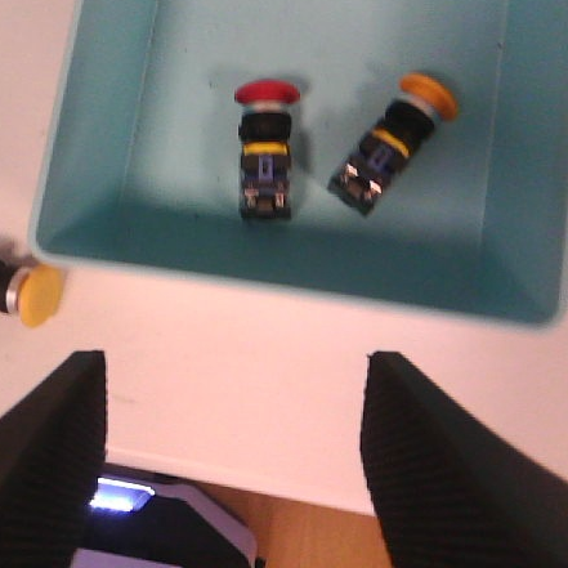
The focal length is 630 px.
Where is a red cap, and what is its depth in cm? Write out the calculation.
Location: (285, 92)
Endpoints: (236, 91), (299, 91)
Size in pixels = 299 - 236 = 63 px
Physical size ≈ 3.6 cm
Distance = focal length * physical size / size in pixels = 630 * 3.6 / 63 = 36.0 cm
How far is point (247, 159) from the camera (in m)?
0.36
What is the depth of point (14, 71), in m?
0.42
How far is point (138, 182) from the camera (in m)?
0.40
